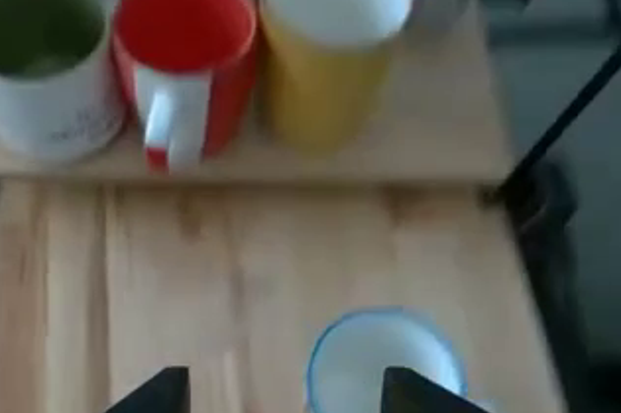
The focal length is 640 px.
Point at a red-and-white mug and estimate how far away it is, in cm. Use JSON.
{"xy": [185, 18], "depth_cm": 40.4}
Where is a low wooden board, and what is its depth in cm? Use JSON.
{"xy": [431, 142], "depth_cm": 47.9}
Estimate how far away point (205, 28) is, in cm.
40.8
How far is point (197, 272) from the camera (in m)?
0.477
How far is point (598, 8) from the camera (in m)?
1.781
